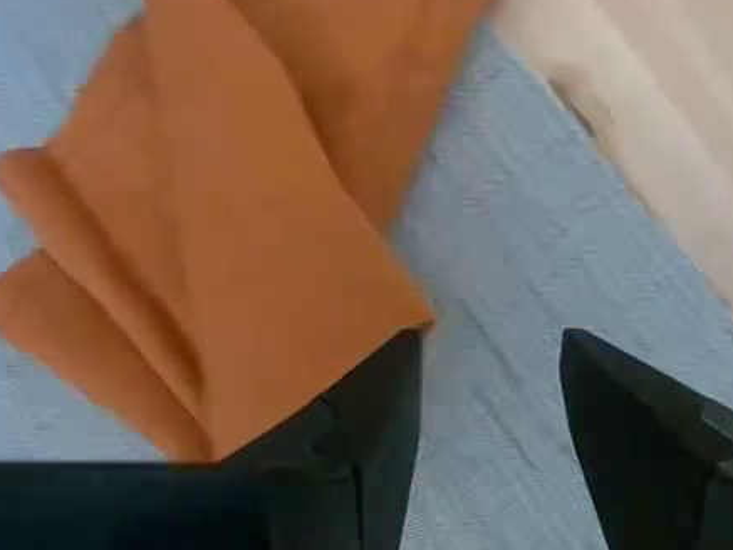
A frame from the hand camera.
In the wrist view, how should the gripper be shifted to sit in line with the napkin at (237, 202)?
left 72 mm, then up 13 mm
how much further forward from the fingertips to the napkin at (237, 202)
63 mm
